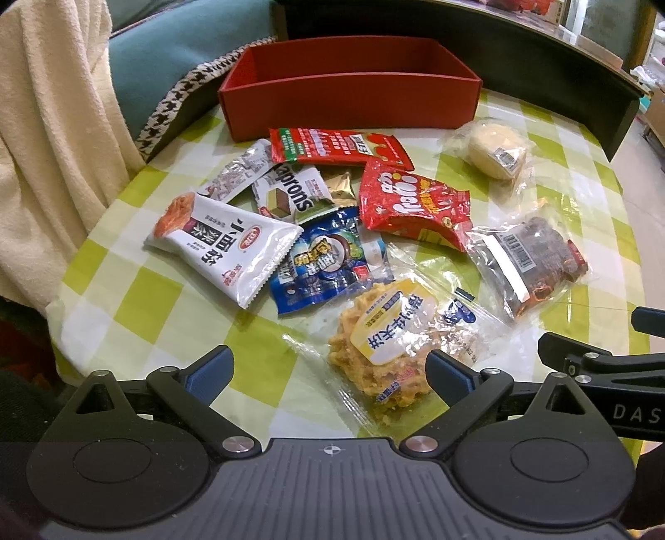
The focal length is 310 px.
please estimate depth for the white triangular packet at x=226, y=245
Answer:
20.6 cm.
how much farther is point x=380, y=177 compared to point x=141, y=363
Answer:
6.5 cm.
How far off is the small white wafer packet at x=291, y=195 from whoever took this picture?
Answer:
22.9 cm.
